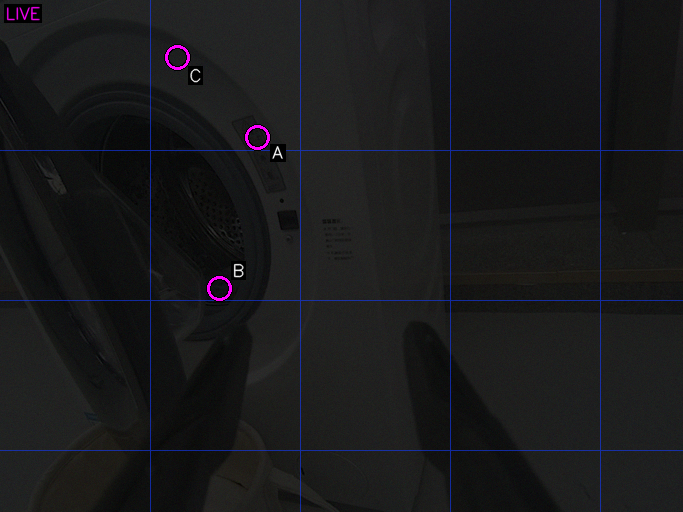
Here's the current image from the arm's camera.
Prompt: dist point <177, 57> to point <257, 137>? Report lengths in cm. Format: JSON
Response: {"answer_cm": 11.5}

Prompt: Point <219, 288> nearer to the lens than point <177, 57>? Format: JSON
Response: {"answer": false}

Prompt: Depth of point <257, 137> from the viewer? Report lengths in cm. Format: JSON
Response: {"answer_cm": 46.4}

